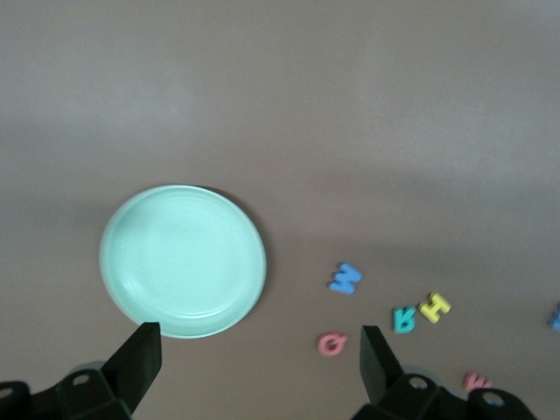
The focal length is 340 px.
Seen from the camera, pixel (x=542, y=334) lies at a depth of forty-seven centimetres.
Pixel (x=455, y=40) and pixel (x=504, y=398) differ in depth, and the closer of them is pixel (x=504, y=398).
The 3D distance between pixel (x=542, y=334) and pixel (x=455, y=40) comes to forty-two centimetres.
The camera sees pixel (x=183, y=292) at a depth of forty-four centimetres.
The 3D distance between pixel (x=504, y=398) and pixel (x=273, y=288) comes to thirty-seven centimetres.
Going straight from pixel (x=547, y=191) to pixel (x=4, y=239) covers seventy centimetres.
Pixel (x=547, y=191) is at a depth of forty-three centimetres.
